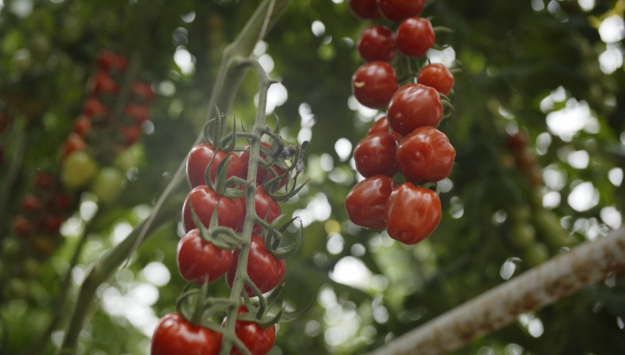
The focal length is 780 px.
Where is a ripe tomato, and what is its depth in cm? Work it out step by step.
Position in the image: (208, 206)
Endpoints: (182, 205), (244, 212)
Size in pixels = √((244 − 182)² + (212 − 205)²) = 62 px
Actual size ≈ 3.1 cm
Depth = focal length × actual size / size in pixels = 780 × 3.1 / 62 = 39.0 cm
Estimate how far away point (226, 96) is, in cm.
49.2
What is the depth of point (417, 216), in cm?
40.7
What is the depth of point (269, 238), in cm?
38.1
